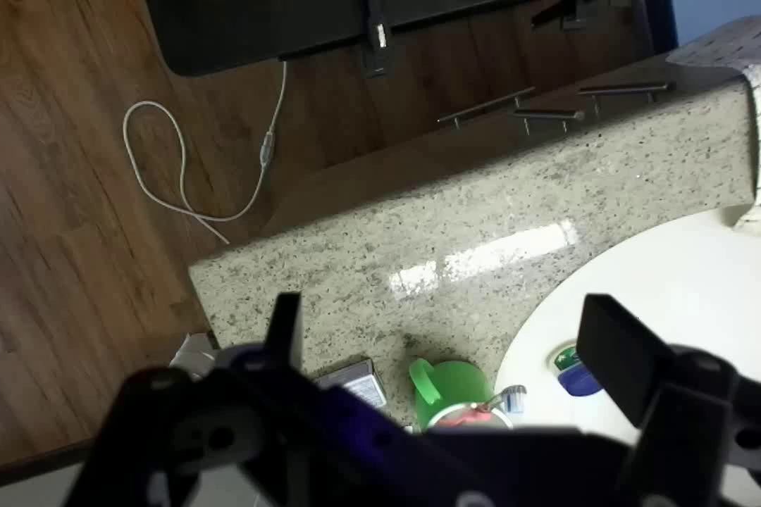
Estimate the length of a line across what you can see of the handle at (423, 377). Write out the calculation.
True size ≈ 3.8 cm
Edge pixels: (416, 359), (434, 402)
Size in the image = √((434 - 416)² + (402 - 359)²) = 47 px
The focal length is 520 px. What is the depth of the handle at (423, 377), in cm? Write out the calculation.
Depth = focal length × true size / size in the image = 520 × 3.8 / 47 = 42.0 cm
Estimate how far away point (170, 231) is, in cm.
126.3
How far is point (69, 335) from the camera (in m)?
1.346
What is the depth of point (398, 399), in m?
0.508
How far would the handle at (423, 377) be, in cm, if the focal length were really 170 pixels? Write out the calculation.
Depth = focal length × true size / size in the image = 170 × 3.8 / 47 = 13.7 cm
